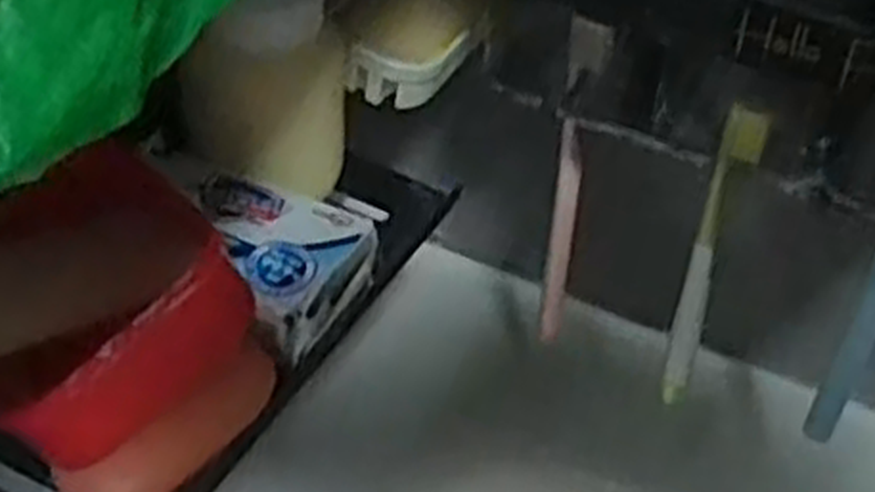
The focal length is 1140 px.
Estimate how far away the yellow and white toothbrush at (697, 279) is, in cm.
46.3
